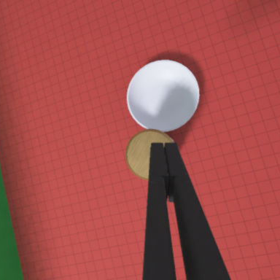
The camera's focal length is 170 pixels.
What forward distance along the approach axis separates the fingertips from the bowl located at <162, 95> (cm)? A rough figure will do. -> The bowl located at <162, 95> is 25 cm ahead.
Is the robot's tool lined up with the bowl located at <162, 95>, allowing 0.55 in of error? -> nope
